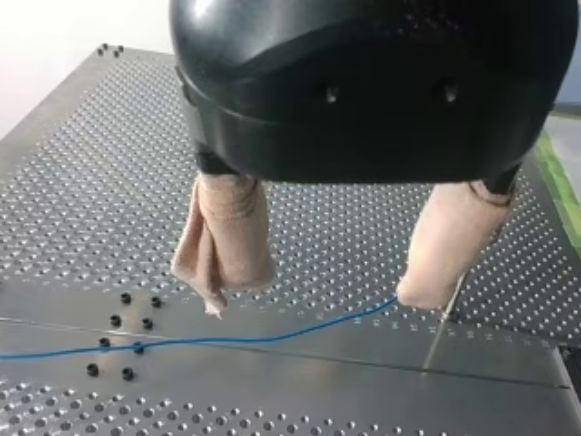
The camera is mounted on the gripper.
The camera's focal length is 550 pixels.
How much depth separates pixel (487, 300) from pixel (580, 197)?
Options: 6.1 cm | 9.3 cm | 14.3 cm | 21.9 cm
21.9 cm
Please tell me whether pixel (117, 149) or pixel (75, 386) is farther from the camera.
Options: pixel (117, 149) | pixel (75, 386)
pixel (117, 149)
I want to know how far pixel (275, 369) is from the camera.
Options: 106.4 cm | 466.6 cm | 50.8 cm | 222.8 cm
50.8 cm
What's the distance to pixel (380, 331) from the camera position?
Options: 56.0 cm | 18.1 cm | 31.9 cm | 10.3 cm
56.0 cm
